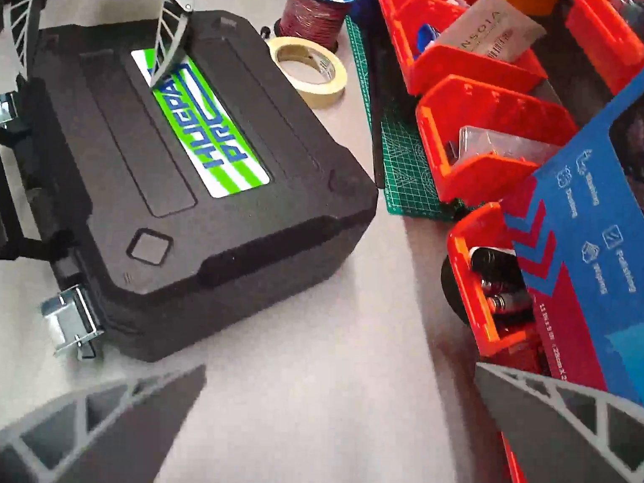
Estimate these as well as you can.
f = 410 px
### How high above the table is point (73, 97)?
4.4 inches.

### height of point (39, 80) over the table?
4.3 inches.

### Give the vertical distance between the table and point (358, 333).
0.0 inches.

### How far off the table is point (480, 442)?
0.0 inches.

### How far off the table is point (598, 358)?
7.5 inches.

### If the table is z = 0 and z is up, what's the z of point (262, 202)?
4.4 inches.

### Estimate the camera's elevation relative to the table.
12.8 inches.

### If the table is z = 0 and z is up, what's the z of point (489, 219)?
5.3 inches.

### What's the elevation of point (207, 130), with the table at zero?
4.4 inches.

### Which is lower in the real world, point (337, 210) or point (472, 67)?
Point (337, 210).

